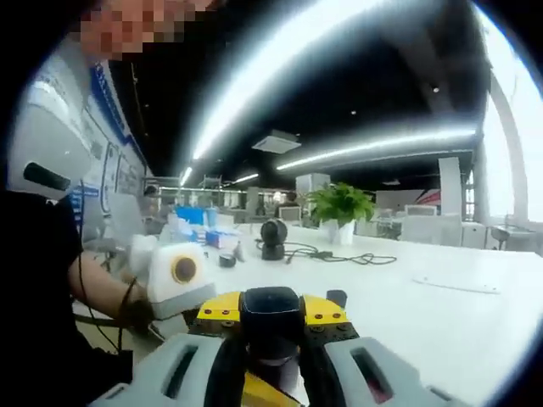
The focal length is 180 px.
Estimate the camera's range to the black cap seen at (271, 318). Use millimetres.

Approx. 78 millimetres.

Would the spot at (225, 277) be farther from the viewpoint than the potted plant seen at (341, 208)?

No.

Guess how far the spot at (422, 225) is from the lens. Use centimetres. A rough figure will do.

Approx. 111 centimetres.

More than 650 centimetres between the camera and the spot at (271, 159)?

No.

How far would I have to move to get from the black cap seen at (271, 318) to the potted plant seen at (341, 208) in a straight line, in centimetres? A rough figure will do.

Approx. 79 centimetres.

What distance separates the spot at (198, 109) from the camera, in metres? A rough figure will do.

Approx. 2.47 metres.

